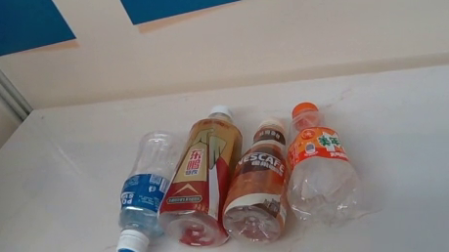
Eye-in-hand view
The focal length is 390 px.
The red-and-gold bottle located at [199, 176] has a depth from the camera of 39 cm.
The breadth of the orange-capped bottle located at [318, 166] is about 5 cm.
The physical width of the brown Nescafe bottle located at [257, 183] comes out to 5 cm.
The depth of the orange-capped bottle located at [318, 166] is 35 cm.
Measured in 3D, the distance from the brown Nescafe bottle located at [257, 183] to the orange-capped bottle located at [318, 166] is 6 cm.
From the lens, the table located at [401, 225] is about 34 cm away.
